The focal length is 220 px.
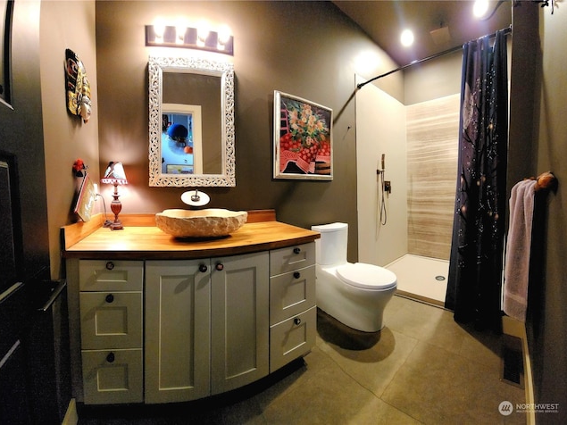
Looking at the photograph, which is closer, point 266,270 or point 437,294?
point 266,270

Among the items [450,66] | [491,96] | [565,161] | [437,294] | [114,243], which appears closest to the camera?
[565,161]

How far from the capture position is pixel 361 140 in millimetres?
2406

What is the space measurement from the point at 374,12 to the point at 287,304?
2814 millimetres

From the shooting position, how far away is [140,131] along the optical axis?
1.46 metres

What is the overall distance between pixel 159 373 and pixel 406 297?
221 cm

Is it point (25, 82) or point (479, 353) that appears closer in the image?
point (25, 82)

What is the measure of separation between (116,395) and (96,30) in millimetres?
2066

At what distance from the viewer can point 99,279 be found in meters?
0.96

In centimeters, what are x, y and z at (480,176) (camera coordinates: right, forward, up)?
(157, 175, 29)

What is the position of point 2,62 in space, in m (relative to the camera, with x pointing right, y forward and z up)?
(-0.65, 0.51, 0.35)

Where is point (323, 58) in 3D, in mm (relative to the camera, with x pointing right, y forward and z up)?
(374, 2059, 1444)

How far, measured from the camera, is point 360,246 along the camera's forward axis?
94.4 inches

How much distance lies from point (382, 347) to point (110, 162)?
2.19 m

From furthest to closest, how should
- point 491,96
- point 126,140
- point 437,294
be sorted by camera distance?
point 437,294
point 491,96
point 126,140

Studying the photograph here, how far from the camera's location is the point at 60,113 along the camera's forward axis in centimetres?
101

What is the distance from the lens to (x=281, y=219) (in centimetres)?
188

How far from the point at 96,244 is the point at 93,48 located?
124 centimetres

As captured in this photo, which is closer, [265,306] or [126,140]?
[265,306]

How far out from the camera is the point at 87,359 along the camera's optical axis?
0.98 metres

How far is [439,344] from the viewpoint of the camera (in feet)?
5.11

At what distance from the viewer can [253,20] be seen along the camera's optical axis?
5.60ft

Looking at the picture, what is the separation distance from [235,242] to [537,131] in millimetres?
1750
